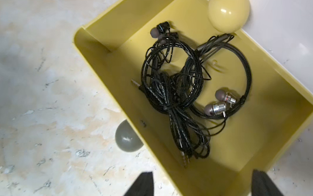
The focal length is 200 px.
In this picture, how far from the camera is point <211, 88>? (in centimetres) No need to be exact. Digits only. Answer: 21
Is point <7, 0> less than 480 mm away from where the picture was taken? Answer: Yes.
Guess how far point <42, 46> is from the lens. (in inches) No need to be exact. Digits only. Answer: 11
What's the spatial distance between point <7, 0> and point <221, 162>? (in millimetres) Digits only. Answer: 342
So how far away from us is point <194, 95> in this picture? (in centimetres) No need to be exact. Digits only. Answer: 20
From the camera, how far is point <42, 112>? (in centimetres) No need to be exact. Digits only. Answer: 26
